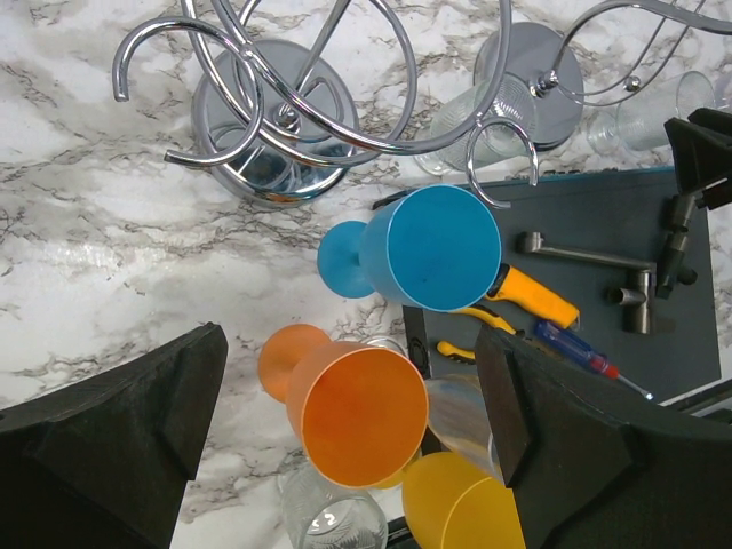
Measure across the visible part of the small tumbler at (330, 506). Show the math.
Physical span ~ 7.4 cm
Edges: (283, 506), (378, 506)
Apparent span = 378 - 283 = 95 px
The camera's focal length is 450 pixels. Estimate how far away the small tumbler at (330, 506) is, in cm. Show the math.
Depth = focal length * physical span / apparent span = 450 * 7.4 / 95 = 35.1 cm
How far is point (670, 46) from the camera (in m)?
0.619
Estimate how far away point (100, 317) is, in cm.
35.6
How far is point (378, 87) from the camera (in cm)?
44.7
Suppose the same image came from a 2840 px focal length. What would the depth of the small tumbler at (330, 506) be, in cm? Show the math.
Depth = focal length * physical span / apparent span = 2840 * 7.4 / 95 = 221.2 cm
